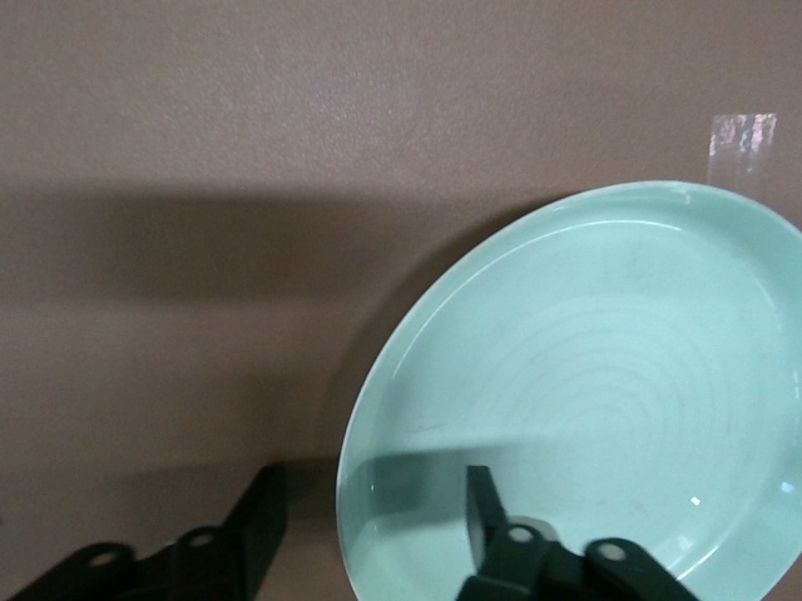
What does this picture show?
A shiny pale green plate lies on a brown surface, with black gripper fingers at the bottom edge and a piece of clear tape near the plate's upper right.
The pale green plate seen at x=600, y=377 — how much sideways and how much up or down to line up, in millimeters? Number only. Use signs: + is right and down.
[+77, -37]
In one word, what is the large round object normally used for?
Serving
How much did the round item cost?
I can't tell its price from the photo.
